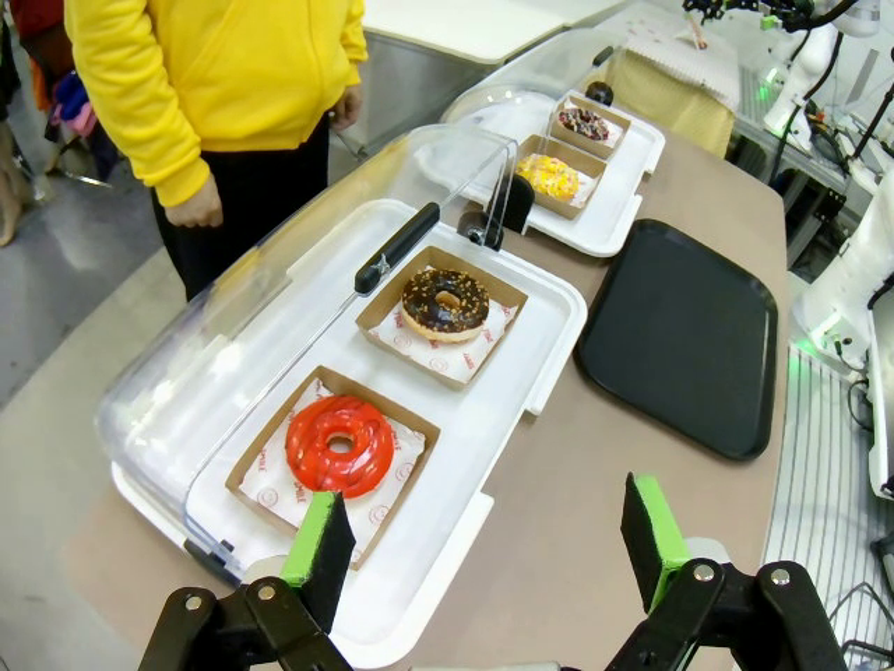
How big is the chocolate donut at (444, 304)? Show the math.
Physical span ~ 8.9 cm
Edge pixels: (403, 302), (488, 309)
Span in pixels = sqrt((488 - 403)**2 + (309 - 302)**2) = 85 px
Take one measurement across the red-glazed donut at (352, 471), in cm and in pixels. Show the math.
Physical span ~ 8.9 cm
Edge pixels: (288, 433), (391, 457)
Span in pixels = sqrt((391 - 288)**2 + (457 - 433)**2) = 106 px
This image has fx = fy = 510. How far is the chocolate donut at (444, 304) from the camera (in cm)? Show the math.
Distance = focal length * physical span / span in pixels = 510 * 8.9 / 85 = 53.4 cm
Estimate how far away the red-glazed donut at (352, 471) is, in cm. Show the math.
Distance = focal length * physical span / span in pixels = 510 * 8.9 / 106 = 42.8 cm
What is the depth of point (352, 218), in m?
0.36
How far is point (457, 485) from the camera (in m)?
0.44
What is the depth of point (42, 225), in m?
1.77
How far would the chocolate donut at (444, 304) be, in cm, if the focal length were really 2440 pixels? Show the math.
Distance = focal length * physical span / span in pixels = 2440 * 8.9 / 85 = 255.5 cm
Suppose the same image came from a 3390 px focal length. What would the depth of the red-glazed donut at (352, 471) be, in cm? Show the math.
Distance = focal length * physical span / span in pixels = 3390 * 8.9 / 106 = 284.6 cm
